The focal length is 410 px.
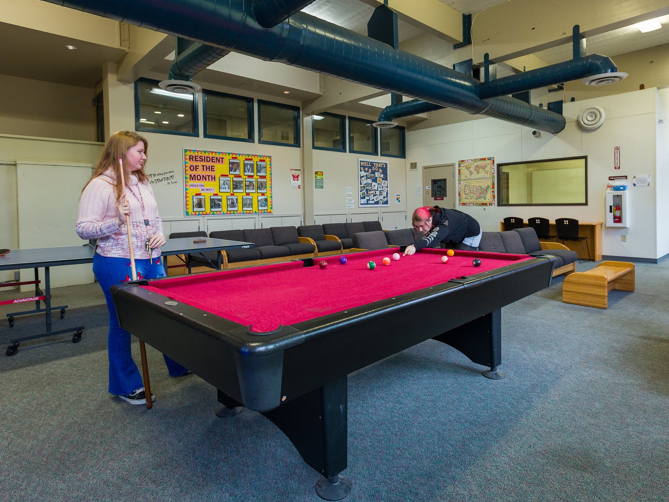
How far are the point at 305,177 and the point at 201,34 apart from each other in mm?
5340

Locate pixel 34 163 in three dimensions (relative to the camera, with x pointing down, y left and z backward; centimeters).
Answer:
(-125, 428, -596)

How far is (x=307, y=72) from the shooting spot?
7395mm

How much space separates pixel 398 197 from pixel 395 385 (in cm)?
828

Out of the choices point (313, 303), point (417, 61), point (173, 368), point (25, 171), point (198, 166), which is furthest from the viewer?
point (198, 166)

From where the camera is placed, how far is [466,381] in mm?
2697

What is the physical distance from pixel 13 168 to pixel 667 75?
426 inches

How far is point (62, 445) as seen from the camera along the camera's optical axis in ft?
6.79

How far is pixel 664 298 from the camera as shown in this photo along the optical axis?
15.8ft

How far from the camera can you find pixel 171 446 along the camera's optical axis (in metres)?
2.04

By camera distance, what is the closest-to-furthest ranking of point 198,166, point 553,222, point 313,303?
1. point 313,303
2. point 198,166
3. point 553,222

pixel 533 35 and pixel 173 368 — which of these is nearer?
pixel 173 368

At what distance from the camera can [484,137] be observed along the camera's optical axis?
9259mm

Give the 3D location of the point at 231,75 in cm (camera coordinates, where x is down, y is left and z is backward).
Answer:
(-277, 162, -653)

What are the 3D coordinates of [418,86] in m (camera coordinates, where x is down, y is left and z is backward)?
(-1.88, -0.97, -4.71)

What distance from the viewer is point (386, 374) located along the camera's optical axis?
2.83m

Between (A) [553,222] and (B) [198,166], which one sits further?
(A) [553,222]

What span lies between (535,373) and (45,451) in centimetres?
288

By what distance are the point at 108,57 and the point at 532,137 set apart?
25.8 feet

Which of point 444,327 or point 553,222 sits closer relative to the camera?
point 444,327

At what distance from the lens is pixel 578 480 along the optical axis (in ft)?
5.60

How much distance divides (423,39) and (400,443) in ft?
21.2

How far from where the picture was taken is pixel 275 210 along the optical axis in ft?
26.5
